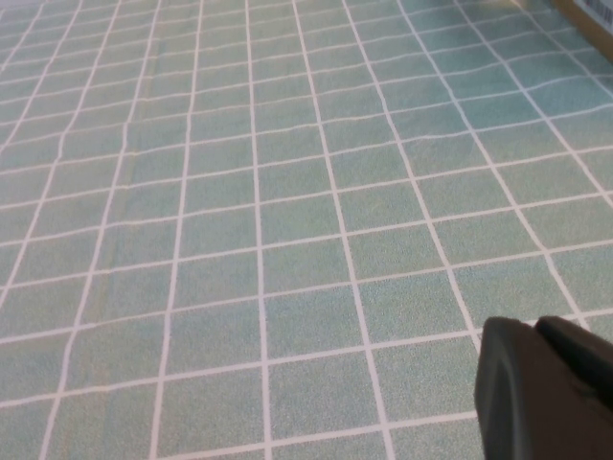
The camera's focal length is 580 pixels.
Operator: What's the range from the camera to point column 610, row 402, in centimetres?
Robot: Looks like 8.1 centimetres.
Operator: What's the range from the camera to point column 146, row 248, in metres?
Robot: 0.333 metres or so.
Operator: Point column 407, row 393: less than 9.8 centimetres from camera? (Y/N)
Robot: N
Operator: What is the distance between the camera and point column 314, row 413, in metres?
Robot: Roughly 0.241 metres.
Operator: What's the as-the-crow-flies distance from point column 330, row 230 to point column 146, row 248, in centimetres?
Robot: About 10.7 centimetres apart.
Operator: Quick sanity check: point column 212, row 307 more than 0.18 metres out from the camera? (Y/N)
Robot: Y
